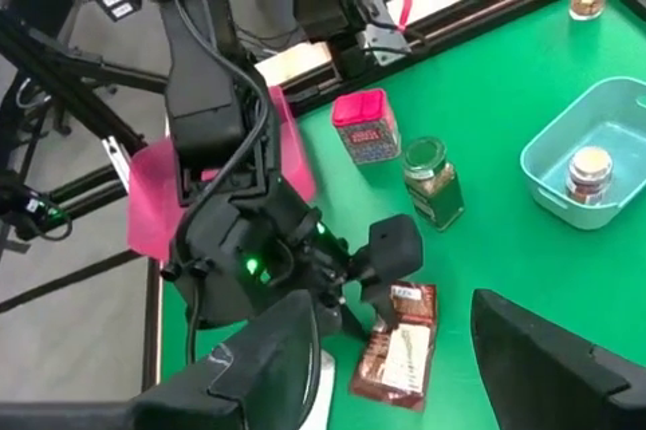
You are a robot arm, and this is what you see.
[request] If each half of the frame held a separate inventory, which half's inventory, left or right, would contain the greenish jar at column 432, row 181?
[reply] right
[request] The greenish jar at column 432, row 181 lands on which side, right or left, if the image is flipped top-to-bottom?
[reply] right
